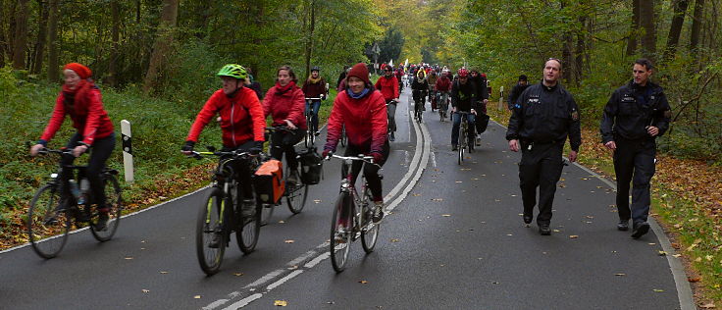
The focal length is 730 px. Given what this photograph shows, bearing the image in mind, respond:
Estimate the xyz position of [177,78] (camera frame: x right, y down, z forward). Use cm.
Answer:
(-573, -237, 2273)

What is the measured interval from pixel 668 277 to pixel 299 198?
5219 mm

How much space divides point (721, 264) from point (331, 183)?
719 centimetres

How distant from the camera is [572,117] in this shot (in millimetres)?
9008

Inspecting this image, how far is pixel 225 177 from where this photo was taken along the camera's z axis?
7281 millimetres

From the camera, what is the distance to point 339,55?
46.4 metres

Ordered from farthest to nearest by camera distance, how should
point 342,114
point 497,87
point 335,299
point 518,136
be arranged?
point 497,87, point 518,136, point 342,114, point 335,299

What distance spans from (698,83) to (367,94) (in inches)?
542

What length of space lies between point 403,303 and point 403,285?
22.3 inches

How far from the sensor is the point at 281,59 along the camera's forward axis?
27828 mm

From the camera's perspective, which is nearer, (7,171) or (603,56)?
(7,171)

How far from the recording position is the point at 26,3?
75.2 feet

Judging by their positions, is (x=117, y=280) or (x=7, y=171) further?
(x=7, y=171)

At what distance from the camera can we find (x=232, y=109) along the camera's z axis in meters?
7.69

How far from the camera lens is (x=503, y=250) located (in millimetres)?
8336

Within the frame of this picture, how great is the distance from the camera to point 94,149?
8188 mm

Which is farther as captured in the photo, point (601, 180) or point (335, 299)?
point (601, 180)

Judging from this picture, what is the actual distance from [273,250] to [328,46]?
3955cm

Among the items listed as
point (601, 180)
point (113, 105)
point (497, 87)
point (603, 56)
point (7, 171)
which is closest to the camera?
point (7, 171)

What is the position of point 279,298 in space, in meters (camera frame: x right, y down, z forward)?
(-0.70, 1.23, 6.26)

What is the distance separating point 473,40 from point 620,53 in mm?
12918

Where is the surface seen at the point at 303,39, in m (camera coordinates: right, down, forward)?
(-2.26, -4.54, 28.80)

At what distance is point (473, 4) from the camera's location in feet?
92.7
